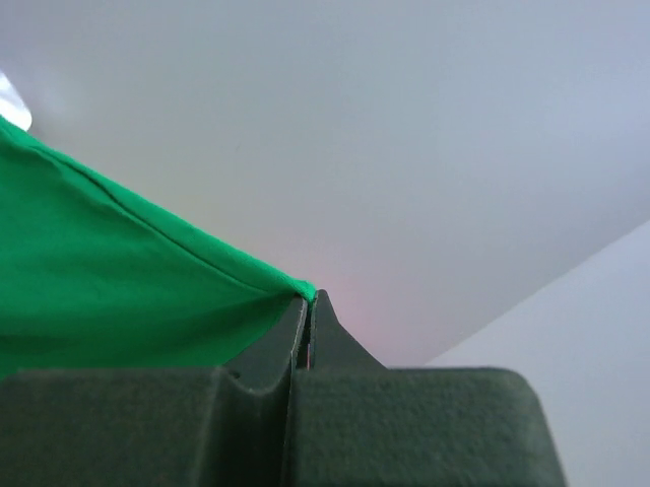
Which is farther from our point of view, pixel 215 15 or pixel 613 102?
pixel 215 15

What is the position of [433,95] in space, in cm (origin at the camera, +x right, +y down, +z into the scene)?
(14.5, -20.6, 54.6)

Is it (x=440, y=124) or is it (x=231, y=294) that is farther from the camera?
(x=440, y=124)

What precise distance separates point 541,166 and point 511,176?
0.040 meters

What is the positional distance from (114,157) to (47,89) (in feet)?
0.541

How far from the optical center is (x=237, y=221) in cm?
75.8

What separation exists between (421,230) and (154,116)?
0.503m

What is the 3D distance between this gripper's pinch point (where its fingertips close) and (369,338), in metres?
0.684

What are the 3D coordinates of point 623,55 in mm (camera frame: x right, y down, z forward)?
(346, -224, 462)

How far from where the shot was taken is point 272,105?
62.3 centimetres

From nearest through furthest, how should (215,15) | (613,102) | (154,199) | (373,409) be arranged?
(373,409), (613,102), (215,15), (154,199)

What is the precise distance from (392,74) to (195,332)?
501 mm

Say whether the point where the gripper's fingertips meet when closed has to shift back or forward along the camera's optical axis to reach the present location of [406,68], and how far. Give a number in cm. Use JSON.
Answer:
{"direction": "forward", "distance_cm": 39.0}

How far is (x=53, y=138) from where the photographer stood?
78.9 cm

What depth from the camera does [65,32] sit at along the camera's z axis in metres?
0.663

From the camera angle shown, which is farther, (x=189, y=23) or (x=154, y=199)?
(x=154, y=199)

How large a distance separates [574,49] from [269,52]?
1.313 feet

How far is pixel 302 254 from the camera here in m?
0.751

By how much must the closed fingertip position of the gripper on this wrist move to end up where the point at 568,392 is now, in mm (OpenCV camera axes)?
(299, 159, 331)

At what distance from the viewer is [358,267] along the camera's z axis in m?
0.729

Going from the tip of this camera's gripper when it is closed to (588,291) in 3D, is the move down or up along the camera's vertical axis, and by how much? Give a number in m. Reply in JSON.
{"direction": "down", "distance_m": 0.046}

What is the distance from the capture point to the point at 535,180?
22.09 inches

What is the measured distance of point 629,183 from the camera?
52.6 centimetres

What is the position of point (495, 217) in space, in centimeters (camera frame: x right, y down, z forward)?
(25.5, -4.3, 60.6)

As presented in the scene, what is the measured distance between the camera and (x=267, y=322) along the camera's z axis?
14.1cm

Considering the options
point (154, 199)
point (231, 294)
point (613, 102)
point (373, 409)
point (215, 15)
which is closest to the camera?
point (373, 409)

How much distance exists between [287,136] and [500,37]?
32.8 cm
